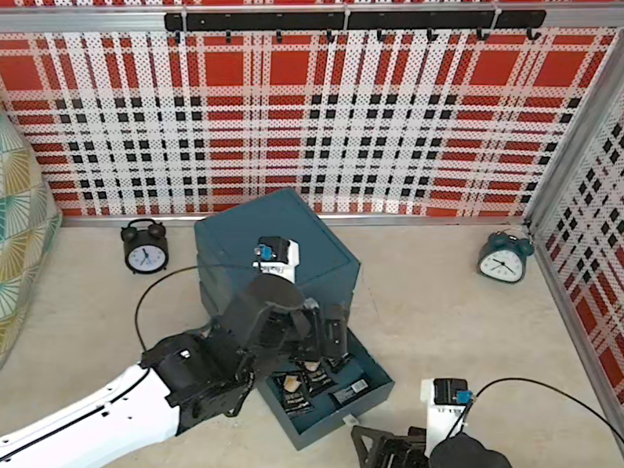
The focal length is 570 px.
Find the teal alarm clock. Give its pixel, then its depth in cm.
(505, 255), 109.2 cm
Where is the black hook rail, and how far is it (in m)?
(432, 21), 0.903 m
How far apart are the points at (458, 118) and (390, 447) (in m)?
0.712
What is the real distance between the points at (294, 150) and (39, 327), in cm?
61.1
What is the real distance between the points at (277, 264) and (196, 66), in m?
0.525
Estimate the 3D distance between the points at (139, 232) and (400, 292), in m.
0.517
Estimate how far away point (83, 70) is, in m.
1.015
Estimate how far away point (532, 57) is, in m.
0.999
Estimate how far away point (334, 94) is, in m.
1.070
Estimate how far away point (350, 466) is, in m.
0.900
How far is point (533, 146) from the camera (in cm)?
114.7
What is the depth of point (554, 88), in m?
1.050
